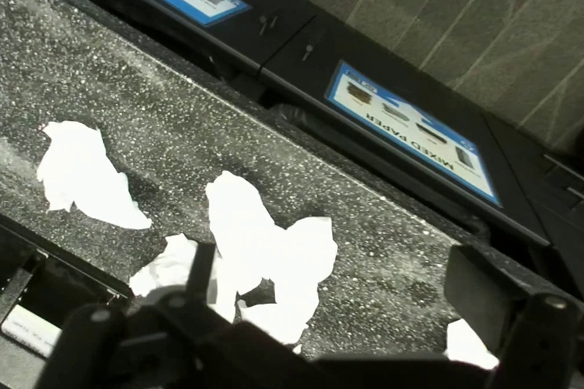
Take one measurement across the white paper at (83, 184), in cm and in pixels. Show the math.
Actual span ~ 12.7 cm
Opposite edges: (48, 123), (103, 220)
Span in the image = sqrt((103 - 48)**2 + (220 - 123)**2) = 112 px
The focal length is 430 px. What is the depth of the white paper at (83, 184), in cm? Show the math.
Distance = focal length * actual span / span in the image = 430 * 12.7 / 112 = 48.8 cm
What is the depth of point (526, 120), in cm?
113.7
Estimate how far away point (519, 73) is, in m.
1.088
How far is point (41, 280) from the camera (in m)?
0.597
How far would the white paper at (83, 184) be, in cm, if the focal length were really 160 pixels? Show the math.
Distance = focal length * actual span / span in the image = 160 * 12.7 / 112 = 18.1 cm
